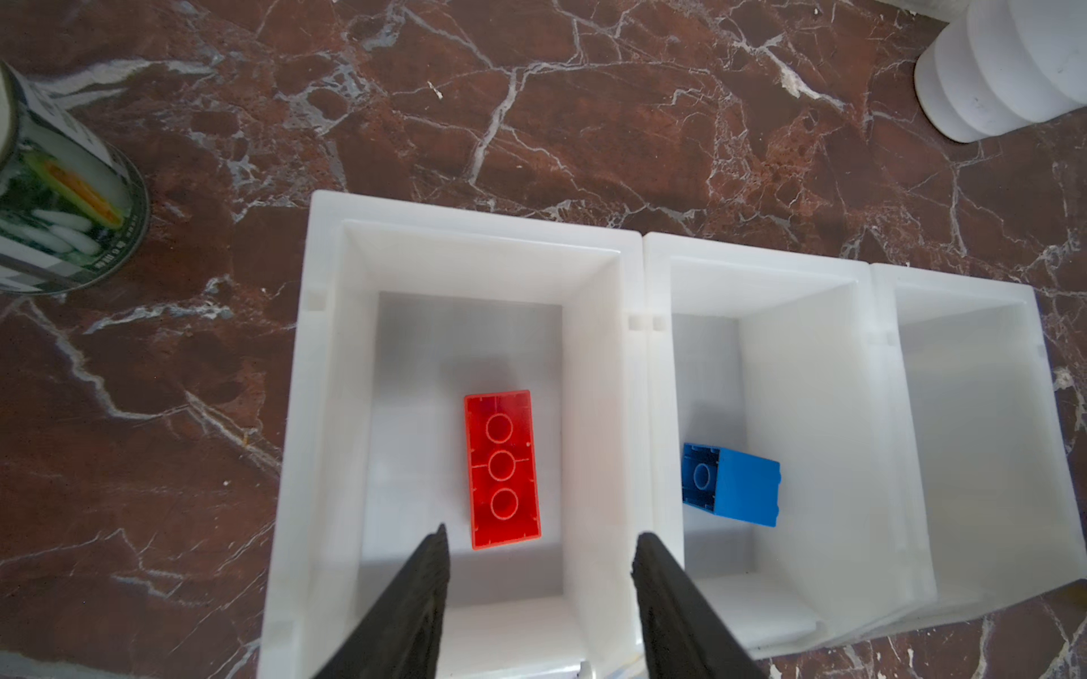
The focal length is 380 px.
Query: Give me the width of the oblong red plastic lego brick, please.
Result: 3.1 cm
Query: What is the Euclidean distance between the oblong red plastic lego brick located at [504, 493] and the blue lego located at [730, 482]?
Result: 11.6 cm
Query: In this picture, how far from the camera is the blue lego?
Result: 19.7 cm
